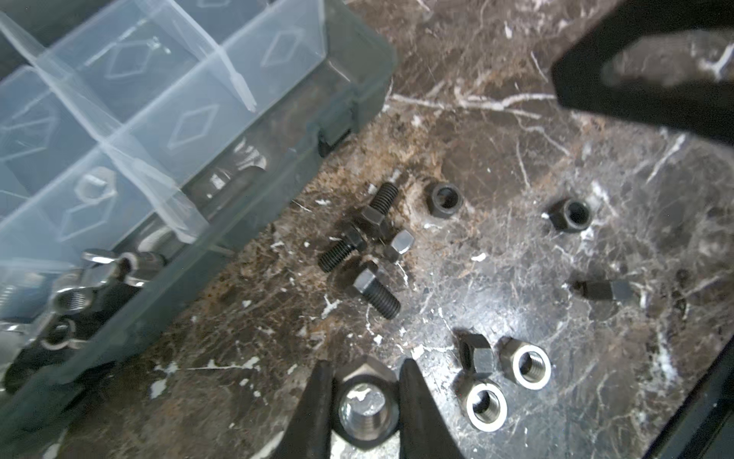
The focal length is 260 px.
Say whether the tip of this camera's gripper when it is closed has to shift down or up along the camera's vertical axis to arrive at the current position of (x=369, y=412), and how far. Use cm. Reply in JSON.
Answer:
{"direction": "down", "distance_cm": 5.4}

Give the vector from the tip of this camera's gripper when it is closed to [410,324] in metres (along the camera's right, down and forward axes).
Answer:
(0.030, 0.008, 0.071)

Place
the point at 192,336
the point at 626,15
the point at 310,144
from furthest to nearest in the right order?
the point at 192,336
the point at 310,144
the point at 626,15

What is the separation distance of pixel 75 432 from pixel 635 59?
46.7 cm

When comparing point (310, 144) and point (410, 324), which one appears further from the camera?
point (410, 324)

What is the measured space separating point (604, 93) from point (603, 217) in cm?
15.6

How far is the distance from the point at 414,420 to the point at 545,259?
16.0 centimetres

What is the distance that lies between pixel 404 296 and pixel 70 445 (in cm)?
21.3

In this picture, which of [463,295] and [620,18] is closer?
[620,18]

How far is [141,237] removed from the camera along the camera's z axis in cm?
17.2

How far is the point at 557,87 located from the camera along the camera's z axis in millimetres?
82

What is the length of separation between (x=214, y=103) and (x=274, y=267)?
10.0cm

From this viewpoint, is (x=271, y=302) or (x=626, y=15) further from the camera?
(x=271, y=302)

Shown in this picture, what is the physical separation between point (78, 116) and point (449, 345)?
23.5cm

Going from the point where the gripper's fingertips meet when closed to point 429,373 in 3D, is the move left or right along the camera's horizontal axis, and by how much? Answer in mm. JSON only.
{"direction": "right", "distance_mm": 41}

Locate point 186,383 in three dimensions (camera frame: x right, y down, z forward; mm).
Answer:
(-108, 88, 157)

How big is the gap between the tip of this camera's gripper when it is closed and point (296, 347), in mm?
82

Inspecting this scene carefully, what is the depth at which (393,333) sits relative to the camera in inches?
6.51

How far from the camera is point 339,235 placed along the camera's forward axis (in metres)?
0.177

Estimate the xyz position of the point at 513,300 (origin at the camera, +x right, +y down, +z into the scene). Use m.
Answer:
(0.100, 0.045, 0.172)

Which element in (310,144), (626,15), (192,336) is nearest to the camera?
(626,15)

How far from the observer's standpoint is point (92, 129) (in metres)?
0.126

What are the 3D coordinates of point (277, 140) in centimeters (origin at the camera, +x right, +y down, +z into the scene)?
(-6.4, -6.0, 19.0)

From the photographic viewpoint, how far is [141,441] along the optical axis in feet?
0.492

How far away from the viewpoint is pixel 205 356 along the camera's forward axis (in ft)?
0.525

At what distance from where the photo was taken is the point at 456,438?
155 mm

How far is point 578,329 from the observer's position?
16.9 centimetres
